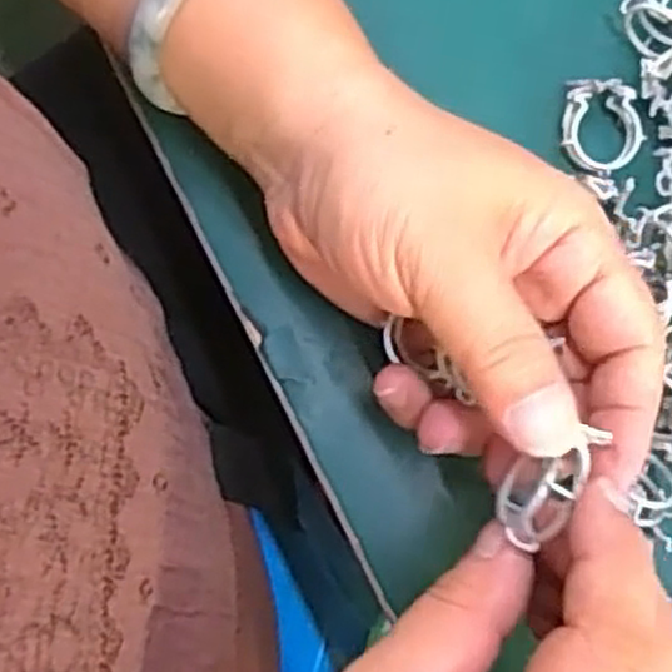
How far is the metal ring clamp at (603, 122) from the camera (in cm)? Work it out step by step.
Edges: (598, 79), (598, 183)
Physical size ~ 3.4 cm
Size in pixels = 183 - 79 = 104 px
Focal length ~ 940 px
Depth = focal length * physical size / size in pixels = 940 * 3.4 / 104 = 30.7 cm
